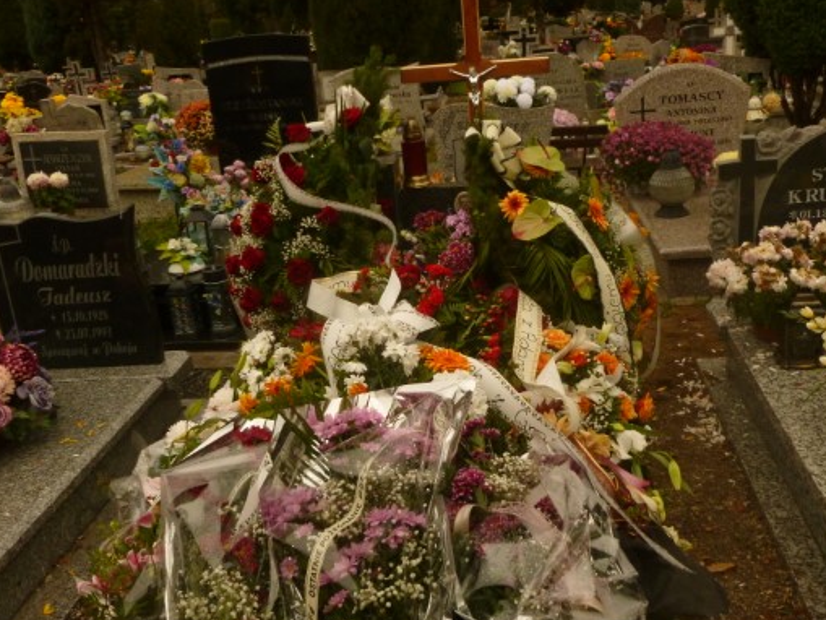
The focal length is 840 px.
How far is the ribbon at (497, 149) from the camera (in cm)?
308.0
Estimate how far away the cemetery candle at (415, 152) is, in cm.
317.7
